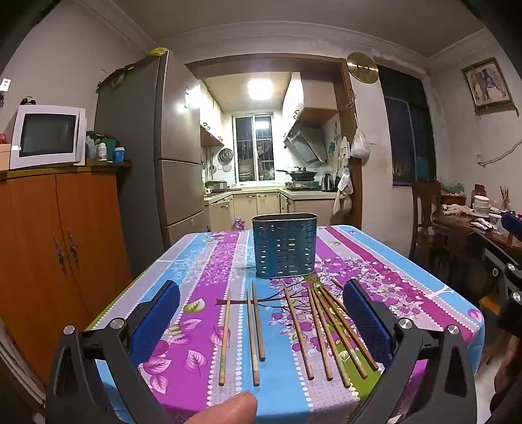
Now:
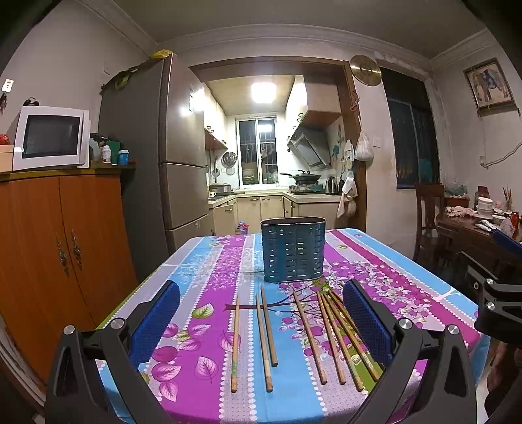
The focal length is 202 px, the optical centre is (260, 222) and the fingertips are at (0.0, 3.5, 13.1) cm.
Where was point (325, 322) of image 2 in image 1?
[314, 318]
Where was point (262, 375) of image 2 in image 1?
[249, 369]
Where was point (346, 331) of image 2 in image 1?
[336, 327]
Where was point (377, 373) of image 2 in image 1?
[365, 370]
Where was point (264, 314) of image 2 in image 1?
[254, 309]
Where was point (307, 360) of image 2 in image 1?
[294, 355]
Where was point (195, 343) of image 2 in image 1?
[186, 337]
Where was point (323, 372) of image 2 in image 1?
[311, 368]
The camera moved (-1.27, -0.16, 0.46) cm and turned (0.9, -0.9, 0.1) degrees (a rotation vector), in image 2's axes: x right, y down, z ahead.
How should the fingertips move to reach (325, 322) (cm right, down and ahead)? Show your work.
Same point in image 1: (314, 318)
Lens distortion: too large to triangulate
Estimated depth ≈ 29.9 cm
Right of the camera ≈ 11.0 cm
Down from the camera ≈ 17.0 cm
From the fingertips = (right, down, depth) − fingertips = (11.0, 17.0, 29.9) − (0.0, 3.5, 13.1) = (11.0, 13.5, 16.8) cm
If I closed now, would that point be between the fingertips? no
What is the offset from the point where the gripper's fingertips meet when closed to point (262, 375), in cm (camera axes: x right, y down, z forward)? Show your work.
Same point in image 1: (249, 369)
Lens distortion: too large to triangulate
Estimated depth ≈ 20.6 cm
Right of the camera ≈ 0.3 cm
Down from the camera ≈ 19.9 cm
From the fingertips = (right, down, depth) − fingertips = (0.3, 19.9, 20.6) − (0.0, 3.5, 13.1) = (0.3, 16.4, 7.5) cm
If I closed now, would that point be between the fingertips? no
